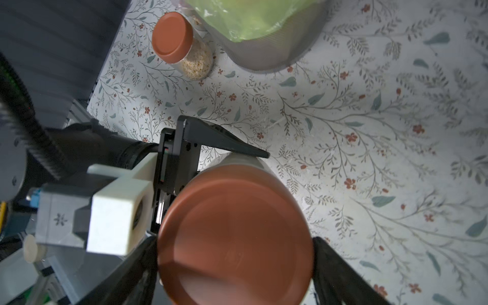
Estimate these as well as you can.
For the jaws to point directly at the jar at (180, 47), the camera frame direction is up.
The alignment correction needed for the lid at (173, 30) in the gripper's own frame is 11.8 cm left and 13.1 cm up.
